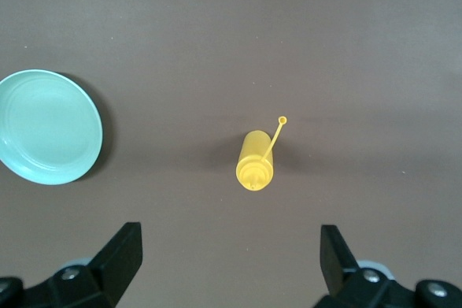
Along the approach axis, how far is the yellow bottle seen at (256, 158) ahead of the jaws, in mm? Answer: ~224 mm
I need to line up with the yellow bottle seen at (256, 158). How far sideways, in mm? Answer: 16 mm right
